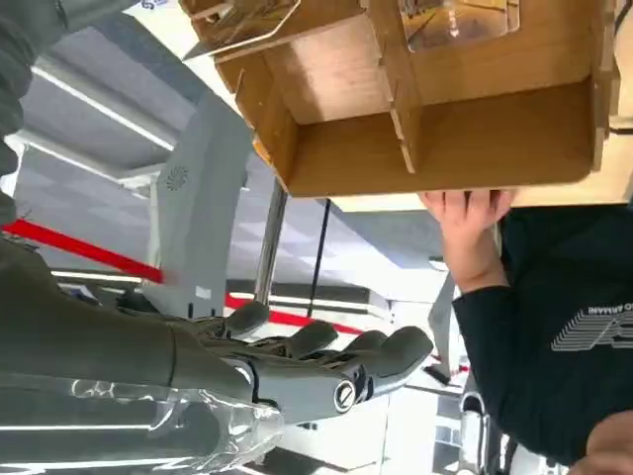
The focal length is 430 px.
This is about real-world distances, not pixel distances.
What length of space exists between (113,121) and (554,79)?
2339 millimetres

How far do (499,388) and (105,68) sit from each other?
189.2cm

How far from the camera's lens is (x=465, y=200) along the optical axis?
536mm

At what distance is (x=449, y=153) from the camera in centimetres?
26.9

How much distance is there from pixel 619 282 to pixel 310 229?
9.443ft

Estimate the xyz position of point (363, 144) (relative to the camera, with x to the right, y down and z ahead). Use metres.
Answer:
(0.033, -0.065, 0.303)

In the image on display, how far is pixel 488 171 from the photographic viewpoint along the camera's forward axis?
255mm

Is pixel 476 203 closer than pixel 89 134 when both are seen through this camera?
Yes

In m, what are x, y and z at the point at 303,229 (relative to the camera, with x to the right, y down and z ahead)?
(-0.114, -0.069, 3.558)

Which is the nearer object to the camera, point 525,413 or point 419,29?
point 419,29

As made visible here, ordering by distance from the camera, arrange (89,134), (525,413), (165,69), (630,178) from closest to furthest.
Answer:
(630,178) → (525,413) → (165,69) → (89,134)

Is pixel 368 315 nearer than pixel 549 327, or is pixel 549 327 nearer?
pixel 549 327

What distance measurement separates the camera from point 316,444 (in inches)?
181.26

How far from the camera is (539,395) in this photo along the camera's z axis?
70.9 cm

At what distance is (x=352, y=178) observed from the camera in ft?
0.978

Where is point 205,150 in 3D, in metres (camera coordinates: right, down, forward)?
(-0.367, -0.285, 1.398)

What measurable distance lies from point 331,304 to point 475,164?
17.328ft

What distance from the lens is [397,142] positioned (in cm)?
29.0

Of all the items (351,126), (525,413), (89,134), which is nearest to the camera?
(351,126)

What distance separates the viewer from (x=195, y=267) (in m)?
1.307

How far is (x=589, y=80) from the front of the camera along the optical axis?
9.53 inches

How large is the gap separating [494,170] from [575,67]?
69mm

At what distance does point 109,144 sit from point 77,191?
3.569 ft
